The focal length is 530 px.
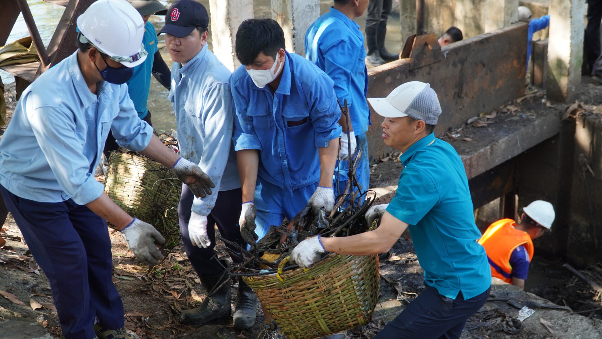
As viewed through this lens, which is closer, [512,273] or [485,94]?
[512,273]

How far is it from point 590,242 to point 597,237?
0.55 feet

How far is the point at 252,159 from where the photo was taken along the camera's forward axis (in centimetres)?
346

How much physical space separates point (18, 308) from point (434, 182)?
2.82 meters

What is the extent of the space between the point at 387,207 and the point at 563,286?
19.2 feet

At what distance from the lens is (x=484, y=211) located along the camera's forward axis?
916cm

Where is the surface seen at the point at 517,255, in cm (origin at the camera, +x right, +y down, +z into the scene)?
(200, 79, 491)

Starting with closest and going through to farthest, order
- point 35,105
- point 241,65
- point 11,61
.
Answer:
point 35,105 → point 241,65 → point 11,61

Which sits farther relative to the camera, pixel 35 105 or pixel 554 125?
pixel 554 125

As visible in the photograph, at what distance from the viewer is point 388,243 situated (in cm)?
259

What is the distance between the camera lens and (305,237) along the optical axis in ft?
9.94

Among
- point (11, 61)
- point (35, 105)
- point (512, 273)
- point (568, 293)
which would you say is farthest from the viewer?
point (568, 293)

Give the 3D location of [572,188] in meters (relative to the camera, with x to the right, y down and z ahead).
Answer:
(4.08, 0.29, 8.00)

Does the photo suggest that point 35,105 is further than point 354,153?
No

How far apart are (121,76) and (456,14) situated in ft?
29.4

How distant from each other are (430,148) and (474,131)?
5.11 metres

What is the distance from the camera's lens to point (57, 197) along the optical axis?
2883 mm

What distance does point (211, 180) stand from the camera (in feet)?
11.1

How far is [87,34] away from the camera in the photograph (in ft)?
8.85

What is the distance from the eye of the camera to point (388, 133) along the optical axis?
9.43ft

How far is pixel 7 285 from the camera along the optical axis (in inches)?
150

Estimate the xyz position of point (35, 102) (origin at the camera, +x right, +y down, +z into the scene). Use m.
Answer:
(-1.32, -0.33, 2.64)

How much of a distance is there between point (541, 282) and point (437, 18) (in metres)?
5.74
